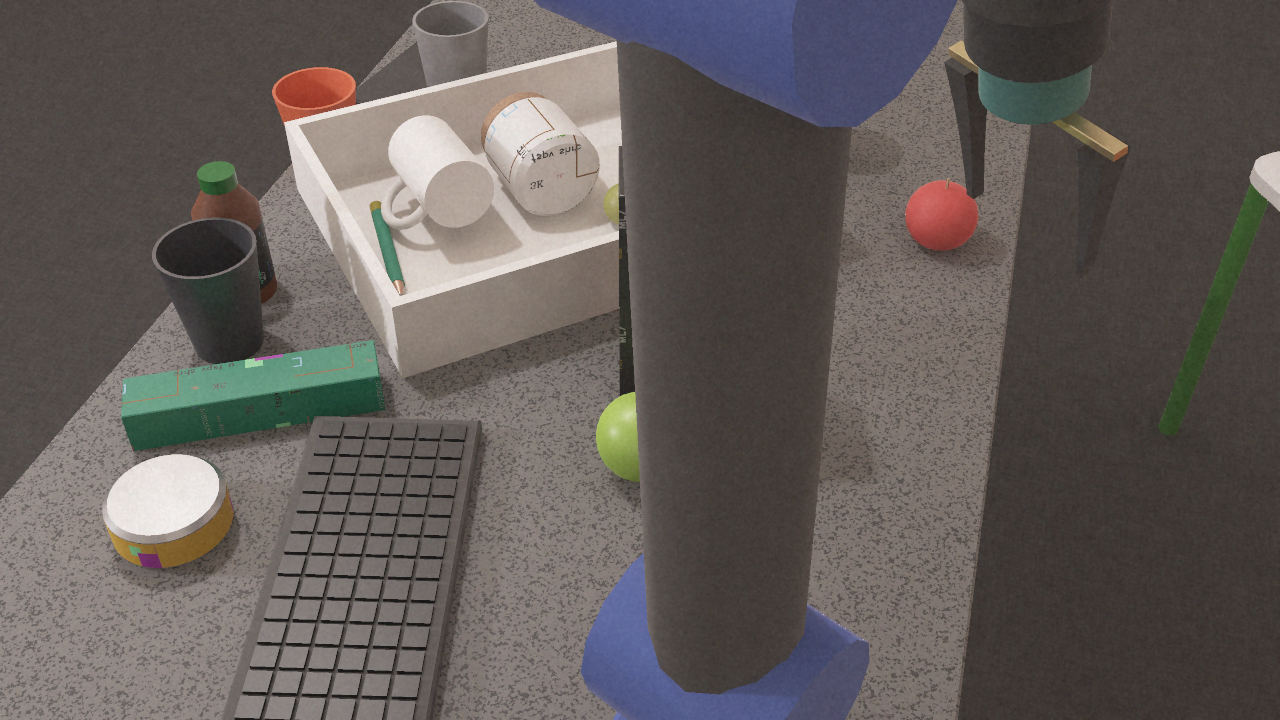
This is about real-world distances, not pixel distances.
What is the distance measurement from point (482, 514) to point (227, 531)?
182 millimetres

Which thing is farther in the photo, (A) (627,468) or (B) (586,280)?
(B) (586,280)

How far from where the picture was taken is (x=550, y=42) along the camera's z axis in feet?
4.905

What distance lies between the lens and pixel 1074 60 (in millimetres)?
652

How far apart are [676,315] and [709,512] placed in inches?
4.37

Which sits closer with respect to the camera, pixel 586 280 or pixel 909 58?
pixel 909 58

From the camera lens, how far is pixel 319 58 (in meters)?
2.733

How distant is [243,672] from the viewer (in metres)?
0.852

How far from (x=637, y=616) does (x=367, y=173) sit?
72.8 cm

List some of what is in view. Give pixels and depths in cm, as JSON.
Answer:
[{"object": "cup", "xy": [218, 298], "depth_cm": 103.5}, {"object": "mug", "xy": [436, 175], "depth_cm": 114.9}]

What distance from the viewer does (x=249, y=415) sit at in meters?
1.021

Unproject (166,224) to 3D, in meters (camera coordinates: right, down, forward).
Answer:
(-0.823, -0.236, 2.302)

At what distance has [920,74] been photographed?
1448 mm

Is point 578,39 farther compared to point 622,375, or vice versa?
point 578,39

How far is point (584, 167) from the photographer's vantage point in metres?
1.217

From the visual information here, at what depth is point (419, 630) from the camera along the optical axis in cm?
87.4

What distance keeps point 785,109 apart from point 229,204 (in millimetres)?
787

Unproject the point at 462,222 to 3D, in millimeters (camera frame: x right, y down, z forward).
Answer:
(-159, -123, 1187)
